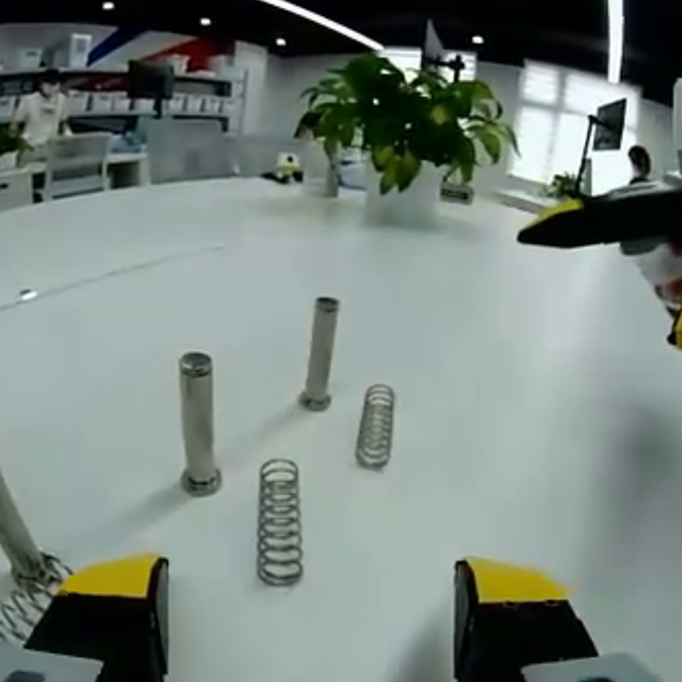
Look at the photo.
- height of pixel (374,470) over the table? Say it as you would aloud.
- zero centimetres
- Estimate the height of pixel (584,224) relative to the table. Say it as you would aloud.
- twelve centimetres
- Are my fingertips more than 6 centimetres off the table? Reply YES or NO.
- NO
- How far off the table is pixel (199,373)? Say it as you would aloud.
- six centimetres
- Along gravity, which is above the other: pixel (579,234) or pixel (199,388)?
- pixel (579,234)
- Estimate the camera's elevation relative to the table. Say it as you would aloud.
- thirteen centimetres
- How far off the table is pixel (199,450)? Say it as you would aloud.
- two centimetres
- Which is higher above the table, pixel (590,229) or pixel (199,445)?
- pixel (590,229)
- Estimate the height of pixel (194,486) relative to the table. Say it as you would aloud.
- zero centimetres
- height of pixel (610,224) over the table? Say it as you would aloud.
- twelve centimetres
